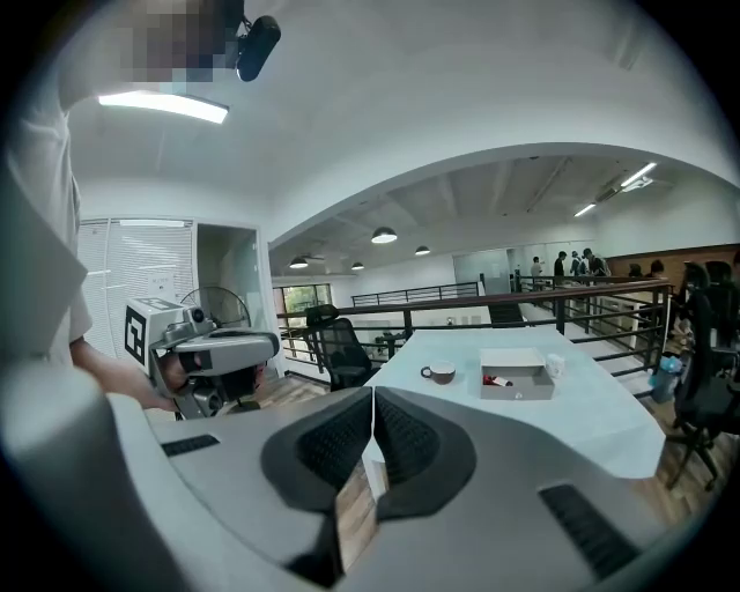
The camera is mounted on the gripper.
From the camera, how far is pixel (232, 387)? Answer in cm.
17 cm
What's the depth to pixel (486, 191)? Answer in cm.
410 cm
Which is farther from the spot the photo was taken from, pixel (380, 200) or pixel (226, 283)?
Pixel (380, 200)
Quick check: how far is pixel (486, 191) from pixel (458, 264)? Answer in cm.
321 cm
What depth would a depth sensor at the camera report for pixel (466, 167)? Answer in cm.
128 cm
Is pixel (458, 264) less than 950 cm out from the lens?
Yes
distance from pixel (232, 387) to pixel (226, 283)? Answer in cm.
338 cm
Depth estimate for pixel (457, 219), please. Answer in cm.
610 cm
